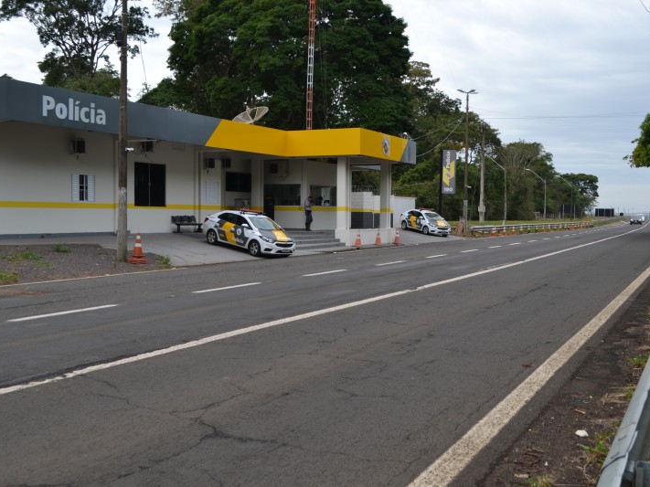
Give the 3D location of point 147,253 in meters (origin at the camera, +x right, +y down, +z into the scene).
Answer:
(-5.95, 0.34, 20.97)

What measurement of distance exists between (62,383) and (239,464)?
2.67 meters

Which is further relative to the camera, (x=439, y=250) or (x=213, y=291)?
(x=439, y=250)

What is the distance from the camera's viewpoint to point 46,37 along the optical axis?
153 feet

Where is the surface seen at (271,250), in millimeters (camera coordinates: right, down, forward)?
(-1997, 276, 23517)

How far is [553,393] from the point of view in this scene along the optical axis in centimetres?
618

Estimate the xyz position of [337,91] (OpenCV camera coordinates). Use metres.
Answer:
(0.91, -10.74, 44.12)

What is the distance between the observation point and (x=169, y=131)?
957 inches

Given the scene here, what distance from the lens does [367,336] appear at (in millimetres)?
8597

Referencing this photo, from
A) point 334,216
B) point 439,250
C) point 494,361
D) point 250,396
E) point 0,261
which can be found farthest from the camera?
point 334,216

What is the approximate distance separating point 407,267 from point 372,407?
45.1ft

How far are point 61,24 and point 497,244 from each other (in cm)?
3559

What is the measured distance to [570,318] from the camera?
33.7 feet

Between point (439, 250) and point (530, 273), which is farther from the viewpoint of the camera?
point (439, 250)

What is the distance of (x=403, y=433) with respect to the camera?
4972mm

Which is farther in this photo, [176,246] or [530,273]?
[176,246]

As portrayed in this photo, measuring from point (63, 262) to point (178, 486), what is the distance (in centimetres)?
1518

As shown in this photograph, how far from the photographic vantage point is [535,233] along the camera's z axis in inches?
2126

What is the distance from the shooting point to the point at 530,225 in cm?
5557

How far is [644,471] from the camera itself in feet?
7.90

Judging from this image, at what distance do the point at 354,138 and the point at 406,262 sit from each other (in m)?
9.87

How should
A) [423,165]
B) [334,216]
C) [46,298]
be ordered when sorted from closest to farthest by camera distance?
[46,298]
[334,216]
[423,165]

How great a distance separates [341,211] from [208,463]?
27.0 metres
